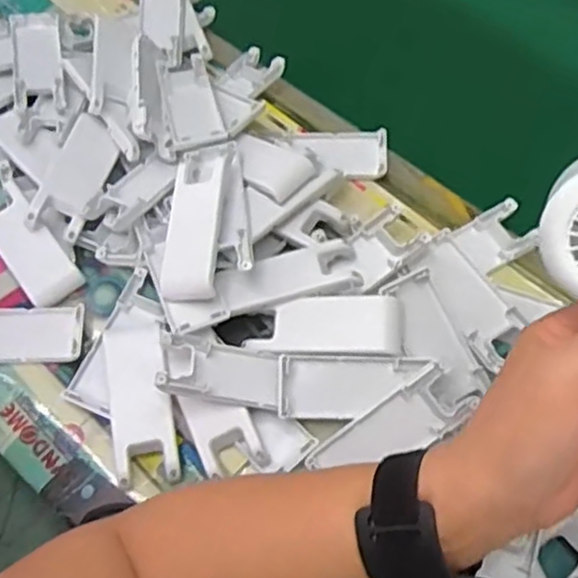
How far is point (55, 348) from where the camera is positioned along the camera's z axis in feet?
1.506

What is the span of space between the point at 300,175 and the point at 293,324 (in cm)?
10.9

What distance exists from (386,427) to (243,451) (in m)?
0.090

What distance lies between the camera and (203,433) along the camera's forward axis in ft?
1.413

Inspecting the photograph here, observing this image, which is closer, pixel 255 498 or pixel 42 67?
pixel 255 498

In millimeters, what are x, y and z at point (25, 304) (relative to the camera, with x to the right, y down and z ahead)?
(-183, 11, 476)

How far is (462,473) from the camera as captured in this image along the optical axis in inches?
11.24

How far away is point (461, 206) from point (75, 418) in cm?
31.8

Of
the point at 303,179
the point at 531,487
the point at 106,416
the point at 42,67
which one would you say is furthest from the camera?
the point at 42,67

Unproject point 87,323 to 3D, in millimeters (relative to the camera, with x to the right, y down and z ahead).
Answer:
(-138, 23, 472)

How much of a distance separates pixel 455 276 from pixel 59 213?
28.3 centimetres

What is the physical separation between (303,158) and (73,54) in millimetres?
222

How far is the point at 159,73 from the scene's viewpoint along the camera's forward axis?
0.544m

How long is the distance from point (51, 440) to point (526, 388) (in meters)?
0.296

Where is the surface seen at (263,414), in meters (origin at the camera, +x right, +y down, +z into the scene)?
(-0.017, 0.081, 0.447)

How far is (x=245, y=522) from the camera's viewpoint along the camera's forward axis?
32.3 cm

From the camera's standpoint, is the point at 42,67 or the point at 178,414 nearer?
the point at 178,414

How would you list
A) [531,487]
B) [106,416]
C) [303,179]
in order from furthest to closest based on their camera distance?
[303,179], [106,416], [531,487]

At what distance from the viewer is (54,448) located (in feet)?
1.420

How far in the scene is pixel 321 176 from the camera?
49.3cm

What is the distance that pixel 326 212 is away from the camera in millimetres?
499

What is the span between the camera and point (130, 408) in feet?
1.423

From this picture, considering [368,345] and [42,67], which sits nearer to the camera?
[368,345]
